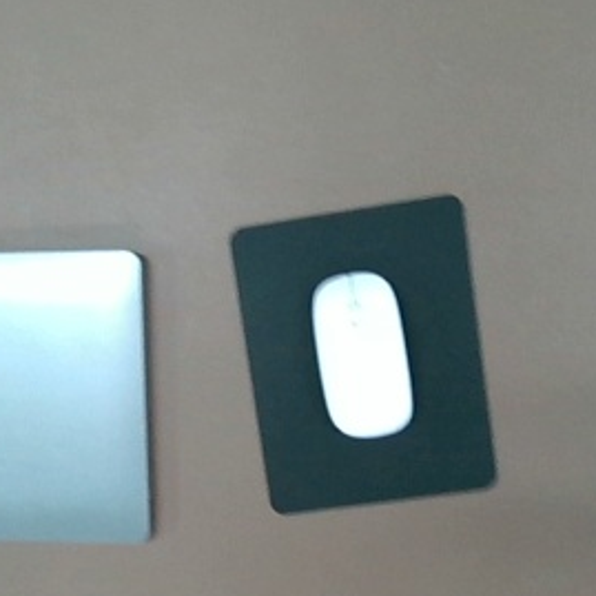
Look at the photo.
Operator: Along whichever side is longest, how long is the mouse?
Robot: It measures roughly 11.4 cm.
